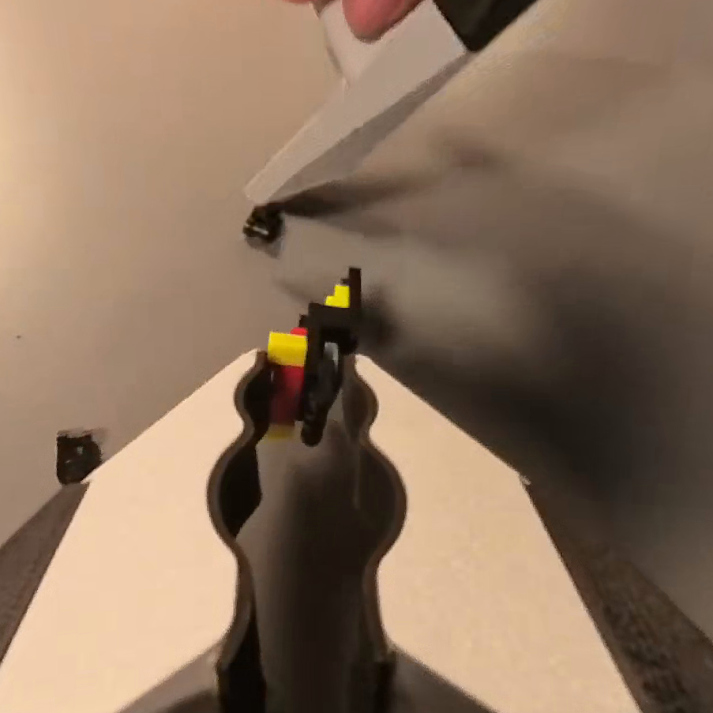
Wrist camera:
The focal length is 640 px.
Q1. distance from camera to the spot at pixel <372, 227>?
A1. 208 mm

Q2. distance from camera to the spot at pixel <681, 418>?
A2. 206 mm

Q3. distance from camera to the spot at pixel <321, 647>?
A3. 143 mm

